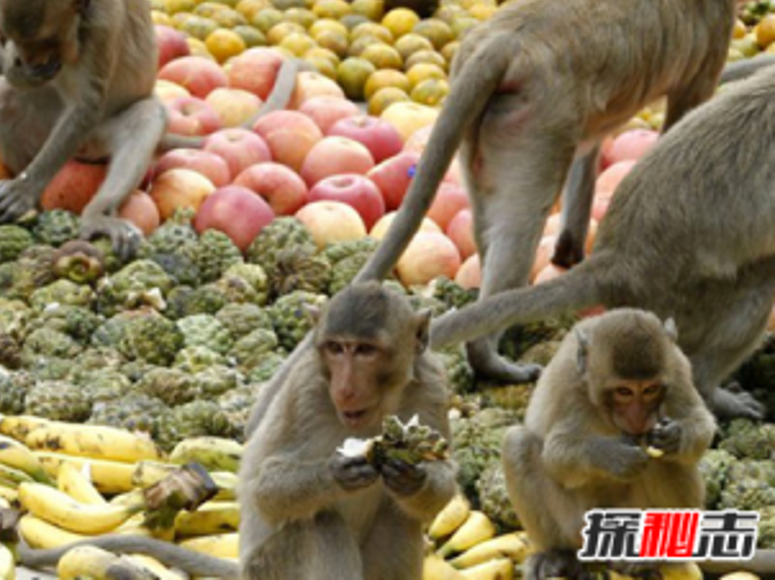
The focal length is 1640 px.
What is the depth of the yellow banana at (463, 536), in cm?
508.2
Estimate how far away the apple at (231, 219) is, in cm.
729.3
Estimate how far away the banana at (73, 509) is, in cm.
502.3
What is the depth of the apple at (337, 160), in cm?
781.2
